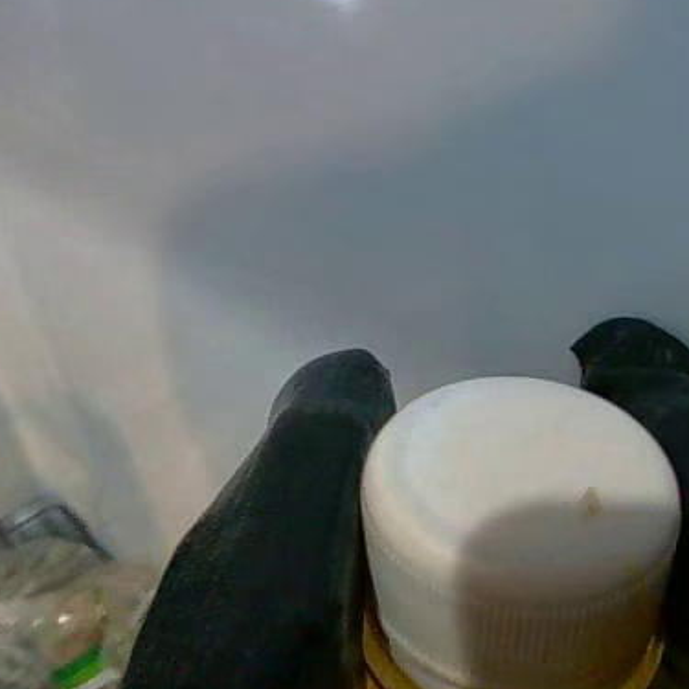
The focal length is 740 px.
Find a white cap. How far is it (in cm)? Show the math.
Location: (520, 500)
Edges: (368, 548), (673, 548)
Size in the image = 673 - 368 = 305 px
Actual size ≈ 2.5 cm
Distance from the camera = focal length * actual size / size in the image = 740 * 2.5 / 305 = 6.1 cm
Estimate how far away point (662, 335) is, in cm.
9.2
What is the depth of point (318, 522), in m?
0.060
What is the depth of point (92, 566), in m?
0.331
